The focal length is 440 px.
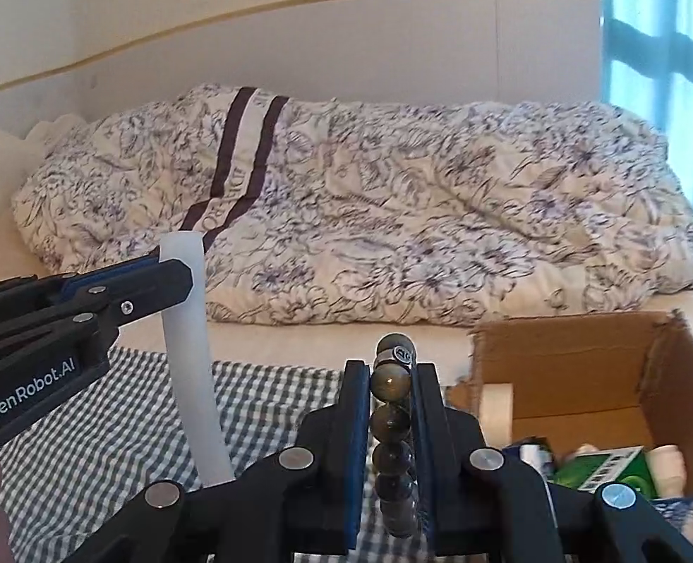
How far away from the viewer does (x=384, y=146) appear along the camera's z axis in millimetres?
906

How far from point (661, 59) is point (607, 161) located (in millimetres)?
745

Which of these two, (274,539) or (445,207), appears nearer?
(274,539)

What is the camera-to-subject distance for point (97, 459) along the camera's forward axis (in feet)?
1.554

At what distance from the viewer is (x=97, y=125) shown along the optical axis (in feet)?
3.414

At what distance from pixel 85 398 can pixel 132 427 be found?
126 mm

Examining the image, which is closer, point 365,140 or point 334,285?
point 334,285

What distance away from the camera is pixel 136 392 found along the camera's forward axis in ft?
1.946

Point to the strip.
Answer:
(192, 374)

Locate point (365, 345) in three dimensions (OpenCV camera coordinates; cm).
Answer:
(2.7, 9.4, 63.7)

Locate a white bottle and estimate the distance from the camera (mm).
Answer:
(668, 470), 292 mm

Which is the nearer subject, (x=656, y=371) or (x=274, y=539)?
(x=274, y=539)

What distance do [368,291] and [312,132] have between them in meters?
0.559

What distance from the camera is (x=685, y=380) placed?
318mm

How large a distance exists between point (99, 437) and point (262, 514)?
58.5 cm

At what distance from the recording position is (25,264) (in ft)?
2.919

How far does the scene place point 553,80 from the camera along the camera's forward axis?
42.24 inches

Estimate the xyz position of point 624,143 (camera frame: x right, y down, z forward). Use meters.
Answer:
(0.542, -0.269, 0.698)

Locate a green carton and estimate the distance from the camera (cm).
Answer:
(601, 470), 28.0 cm

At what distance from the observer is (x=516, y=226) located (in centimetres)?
67.5
